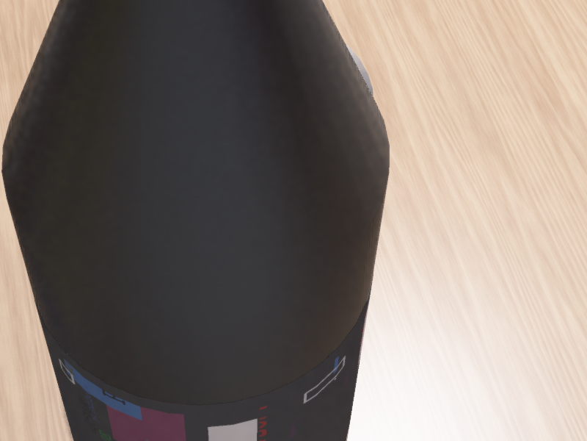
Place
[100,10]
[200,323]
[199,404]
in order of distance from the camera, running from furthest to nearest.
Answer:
[199,404] → [200,323] → [100,10]

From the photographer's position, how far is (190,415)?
0.233 m

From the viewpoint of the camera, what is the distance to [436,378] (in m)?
0.405

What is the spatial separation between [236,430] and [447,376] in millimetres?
179

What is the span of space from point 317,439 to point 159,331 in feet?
0.244

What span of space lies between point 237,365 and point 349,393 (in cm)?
6.1

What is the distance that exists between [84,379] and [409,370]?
0.625 ft

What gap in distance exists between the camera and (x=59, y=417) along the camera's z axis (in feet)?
1.282

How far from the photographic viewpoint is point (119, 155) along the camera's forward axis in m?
0.187

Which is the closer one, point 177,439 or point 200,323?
point 200,323

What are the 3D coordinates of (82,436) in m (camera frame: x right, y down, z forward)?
(-0.051, 0.052, 0.271)

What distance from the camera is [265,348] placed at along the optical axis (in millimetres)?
216

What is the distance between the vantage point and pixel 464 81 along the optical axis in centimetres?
49.3

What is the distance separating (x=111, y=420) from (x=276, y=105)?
94 millimetres

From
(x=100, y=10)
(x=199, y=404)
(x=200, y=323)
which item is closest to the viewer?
(x=100, y=10)

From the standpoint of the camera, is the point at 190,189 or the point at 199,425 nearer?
the point at 190,189

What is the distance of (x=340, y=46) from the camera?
0.202 m

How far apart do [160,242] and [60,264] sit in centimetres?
2.2

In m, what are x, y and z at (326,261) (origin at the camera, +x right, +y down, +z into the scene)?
(0.006, 0.007, 0.205)

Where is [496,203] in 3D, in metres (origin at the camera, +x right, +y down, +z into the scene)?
(0.081, -0.007, 0.453)

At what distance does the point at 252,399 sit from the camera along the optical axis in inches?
9.09

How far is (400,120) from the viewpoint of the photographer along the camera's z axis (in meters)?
0.478

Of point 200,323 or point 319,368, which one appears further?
point 319,368
